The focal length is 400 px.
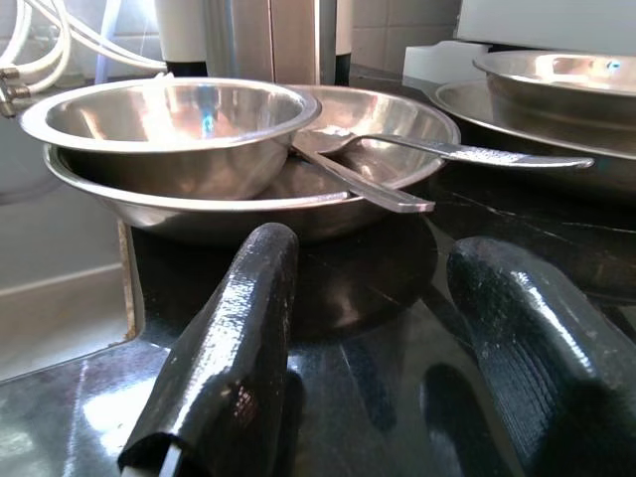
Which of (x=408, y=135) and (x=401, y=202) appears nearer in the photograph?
(x=401, y=202)

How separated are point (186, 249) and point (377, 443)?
102 millimetres

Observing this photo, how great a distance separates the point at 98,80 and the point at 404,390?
0.46 meters

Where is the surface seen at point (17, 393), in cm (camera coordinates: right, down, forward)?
(-7.5, 3.9, 9.7)

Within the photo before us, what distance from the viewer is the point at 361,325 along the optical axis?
0.407 feet

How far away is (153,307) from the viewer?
12.8 cm

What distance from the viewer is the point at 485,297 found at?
8.1cm

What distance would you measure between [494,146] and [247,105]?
0.14 m

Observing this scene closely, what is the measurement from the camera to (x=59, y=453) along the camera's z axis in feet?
0.28

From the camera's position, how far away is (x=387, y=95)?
0.24m

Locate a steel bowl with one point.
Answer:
(170, 119)

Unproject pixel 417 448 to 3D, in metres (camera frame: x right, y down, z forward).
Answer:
(0.022, 0.048, 0.089)

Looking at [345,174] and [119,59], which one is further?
[119,59]

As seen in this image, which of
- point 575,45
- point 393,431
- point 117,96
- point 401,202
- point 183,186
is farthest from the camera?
point 575,45

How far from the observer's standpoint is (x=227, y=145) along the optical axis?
141 mm

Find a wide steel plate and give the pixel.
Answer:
[198, 214]

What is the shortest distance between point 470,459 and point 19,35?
539 millimetres

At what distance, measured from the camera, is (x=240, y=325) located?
6.2 cm

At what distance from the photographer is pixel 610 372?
55mm
